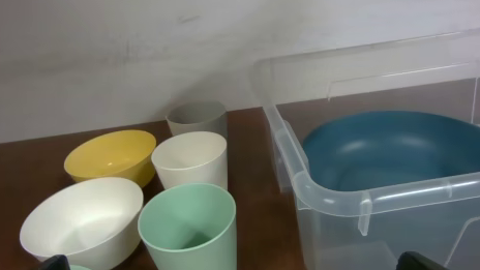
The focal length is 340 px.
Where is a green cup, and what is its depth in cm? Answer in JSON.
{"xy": [187, 226], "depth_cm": 29.7}
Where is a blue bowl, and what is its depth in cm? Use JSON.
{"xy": [373, 150], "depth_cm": 41.1}
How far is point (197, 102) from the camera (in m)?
0.440
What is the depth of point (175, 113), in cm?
43.2
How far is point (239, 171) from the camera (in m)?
0.436
